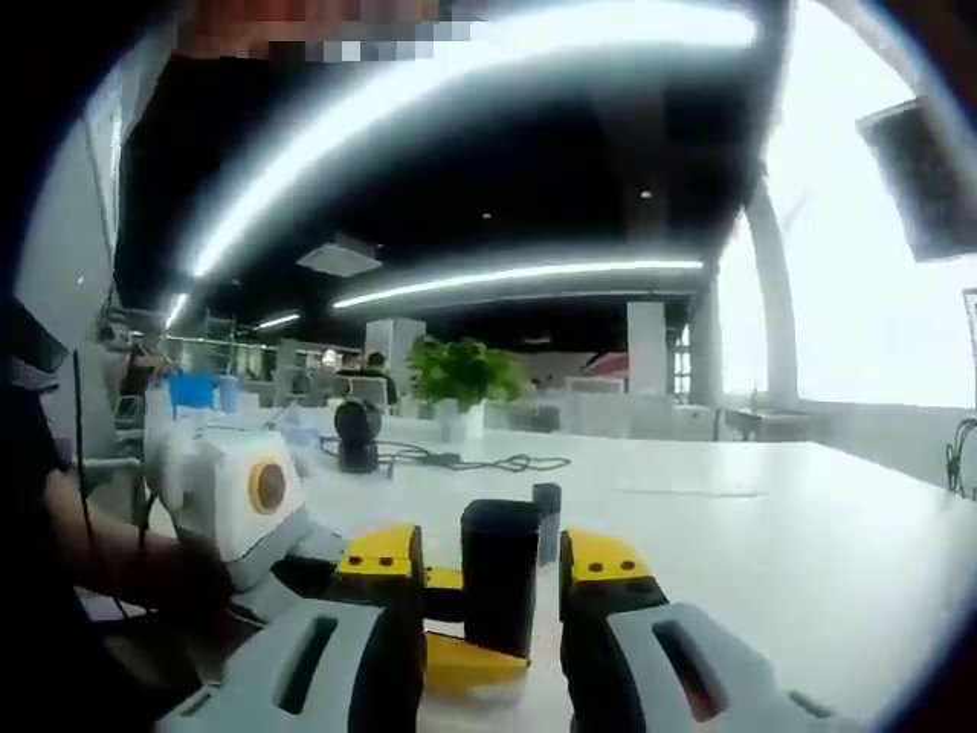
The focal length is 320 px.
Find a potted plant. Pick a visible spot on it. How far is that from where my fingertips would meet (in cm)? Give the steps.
Where the fingertips would meet: pixel (529, 509), depth ≈ 12.8 cm
Potted plant: pixel (460, 374), depth ≈ 88.9 cm
Forward = object depth - fingertip depth = 88.9 - 12.8 = 76.1 cm
Right of the fingertips ≈ -12.9 cm
Down from the fingertips ≈ -6.3 cm
Distance = √(forward² + right² + down²) = √(76.1² + (-12.9)² + (-6.3)²) = 77.4 cm
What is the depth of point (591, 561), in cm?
8.0
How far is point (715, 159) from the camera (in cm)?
175.4
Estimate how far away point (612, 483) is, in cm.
56.8
